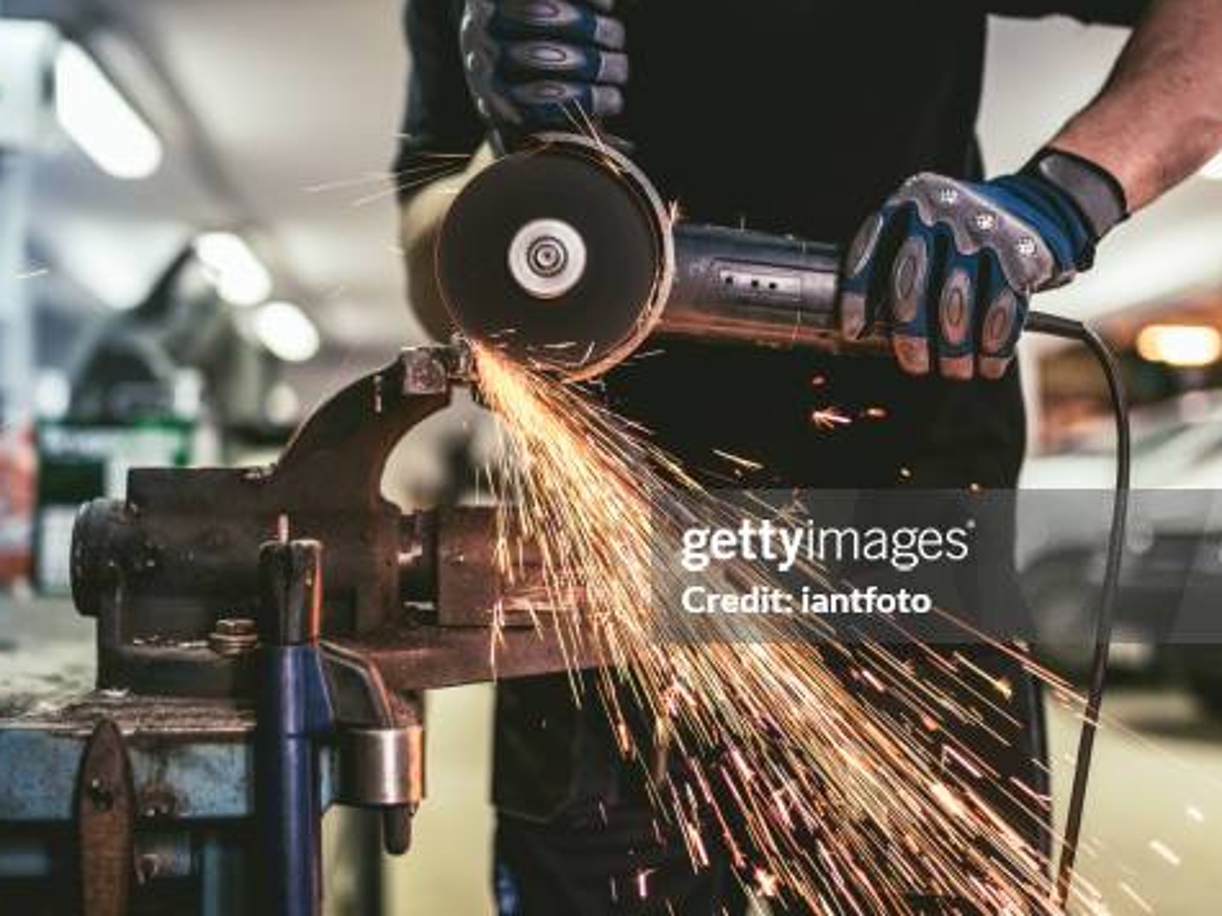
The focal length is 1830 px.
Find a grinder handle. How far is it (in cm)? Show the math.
Location: (770, 292)
Opposite edges: (677, 276), (1079, 333)
Size in the image = √((1079 - 677)² + (333 - 276)²) = 406 px
Actual size ≈ 21.8 cm
Depth = focal length · actual size / size in the image = 1830 · 21.8 / 406 = 98.3 cm
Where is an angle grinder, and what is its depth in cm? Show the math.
Location: (621, 268)
Opposite edges: (441, 232), (1053, 325)
Size in the image = √((1053 - 441)² + (325 - 232)²) = 619 px
Actual size ≈ 32.4 cm
Depth = focal length · actual size / size in the image = 1830 · 32.4 / 619 = 95.8 cm
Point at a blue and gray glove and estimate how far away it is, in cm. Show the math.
Location: (973, 261)
Opposite edges: (845, 335), (1112, 178)
Size in the image = √((1112 - 845)² + (335 - 178)²) = 310 px
Actual size ≈ 16.6 cm
Depth = focal length · actual size / size in the image = 1830 · 16.6 / 310 = 98.0 cm
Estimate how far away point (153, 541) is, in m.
0.932
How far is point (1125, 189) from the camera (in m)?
1.057
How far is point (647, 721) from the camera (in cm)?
114.1
